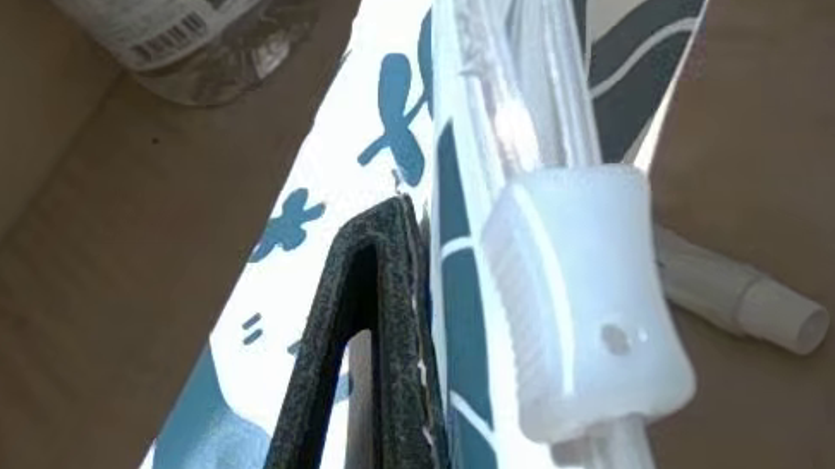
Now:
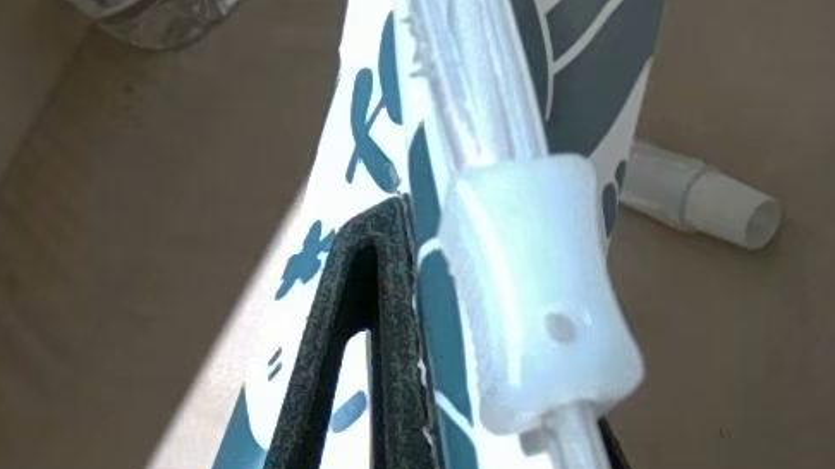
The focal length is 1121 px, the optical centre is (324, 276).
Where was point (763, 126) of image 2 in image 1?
[810, 237]
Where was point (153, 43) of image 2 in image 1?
[188, 99]
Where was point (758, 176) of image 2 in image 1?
[807, 286]
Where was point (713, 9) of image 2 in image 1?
[763, 121]
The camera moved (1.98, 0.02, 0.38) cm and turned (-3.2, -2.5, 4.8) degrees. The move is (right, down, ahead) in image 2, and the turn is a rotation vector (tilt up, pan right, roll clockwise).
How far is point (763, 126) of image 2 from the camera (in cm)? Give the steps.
Match in image 1: (810, 237)
Lens distortion: small
Corrected for the turn = (810, 237) rotated by (3.2, 2.5, -4.8) degrees = (864, 129)
Disparity in x = 864 − 763 = 101 px
Pixels from centre = 864 − 324 = 540 px
Depth = (focal length × move right − pixels from centre × move ahead) / disparity = (1121 × 1.98 − 540 × 0.38) / 101 = (2219.58 − 205.2) / 101 = 2014.38 / 101 = 19.9 cm
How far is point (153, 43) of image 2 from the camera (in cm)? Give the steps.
Match in image 1: (188, 99)
Lens distortion: small
Corrected for the turn = (188, 99) rotated by (3.2, 2.5, -4.8) degrees = (219, 45)
Disparity in x = 219 − 153 = 66 px
Pixels from centre = 219 − 324 = -105 px
Depth = (focal length × move right − pixels from centre × move ahead) / disparity = (1121 × 1.98 − (-105) × 0.38) / 66 = (2219.58 − (-39.9)) / 66 = 2259.48 / 66 = 34.2 cm
